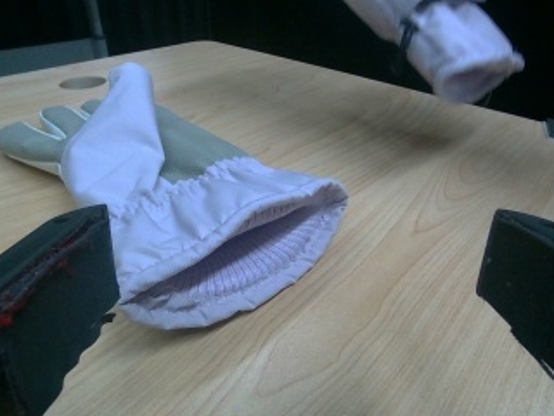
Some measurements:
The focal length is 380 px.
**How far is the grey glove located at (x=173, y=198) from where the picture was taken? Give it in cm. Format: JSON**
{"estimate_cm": 17.5}

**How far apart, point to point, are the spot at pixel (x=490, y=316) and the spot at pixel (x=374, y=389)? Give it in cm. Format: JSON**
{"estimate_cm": 6.8}

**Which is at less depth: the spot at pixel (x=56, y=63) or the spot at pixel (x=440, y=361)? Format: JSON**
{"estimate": "spot at pixel (x=440, y=361)"}

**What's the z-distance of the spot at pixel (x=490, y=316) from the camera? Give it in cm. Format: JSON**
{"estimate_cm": 16.7}

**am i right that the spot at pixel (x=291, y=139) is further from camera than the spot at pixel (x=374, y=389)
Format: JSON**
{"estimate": true}

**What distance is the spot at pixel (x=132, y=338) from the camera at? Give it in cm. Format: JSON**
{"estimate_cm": 14.8}

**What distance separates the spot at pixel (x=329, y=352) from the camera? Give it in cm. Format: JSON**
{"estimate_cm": 14.8}

